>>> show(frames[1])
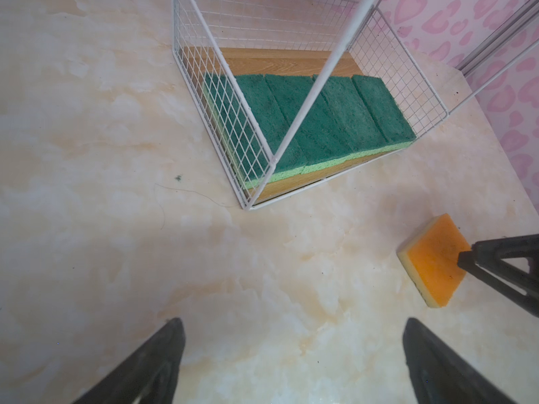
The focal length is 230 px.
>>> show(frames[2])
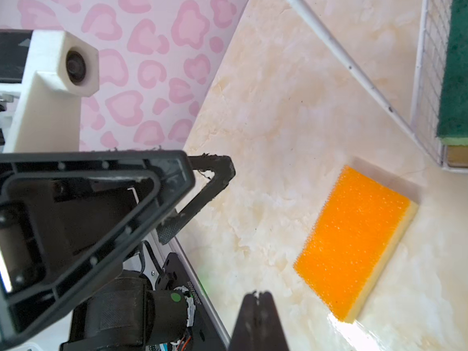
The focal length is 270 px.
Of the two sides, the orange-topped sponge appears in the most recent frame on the right.
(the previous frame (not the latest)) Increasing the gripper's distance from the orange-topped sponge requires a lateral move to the left.
